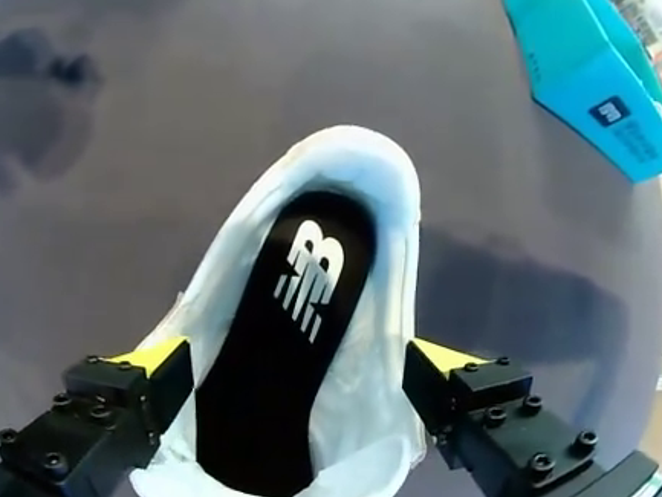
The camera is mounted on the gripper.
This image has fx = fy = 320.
### Please report the distance between the lens and point (100, 25).
18 cm

### Is point (534, 246) further back in the scene than point (190, 25)? (Y/N)
Y

### What's the camera depth reading for point (499, 141)?
28 cm

### Point (464, 64): more than 50 cm from the lens or not? (Y/N)
N

### does point (133, 165) exceed 10 cm in distance from the camera
(Y/N)
Y

### What is the depth value of point (560, 276)?
29 cm

### In the actual world, point (190, 25) is how far from point (464, 64)?
28 cm

